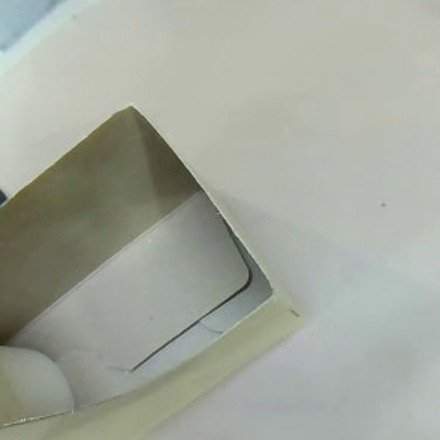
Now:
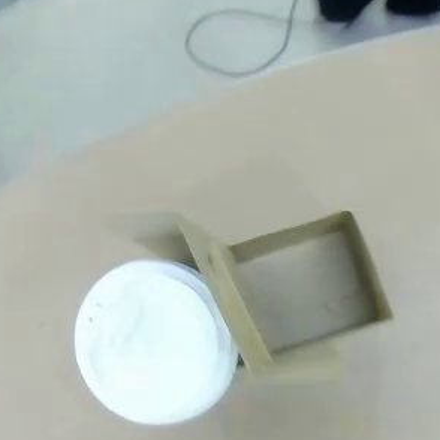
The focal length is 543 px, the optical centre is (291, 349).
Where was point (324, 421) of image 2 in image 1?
out of view
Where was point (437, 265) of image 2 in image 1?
[386, 192]
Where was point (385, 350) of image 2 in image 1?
[335, 371]
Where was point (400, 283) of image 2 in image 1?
[328, 243]
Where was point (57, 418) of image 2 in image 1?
out of view
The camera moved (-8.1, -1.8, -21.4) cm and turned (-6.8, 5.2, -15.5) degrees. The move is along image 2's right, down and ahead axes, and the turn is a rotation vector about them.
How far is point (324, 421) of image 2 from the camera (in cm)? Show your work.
Match in image 1: out of view, so can't triangulate
Depth by eye ≈ 45.8 cm
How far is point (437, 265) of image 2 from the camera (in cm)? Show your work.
Match in image 1: (386, 192)
Lens distortion: too large to triangulate
Depth by eye ≈ 45.1 cm
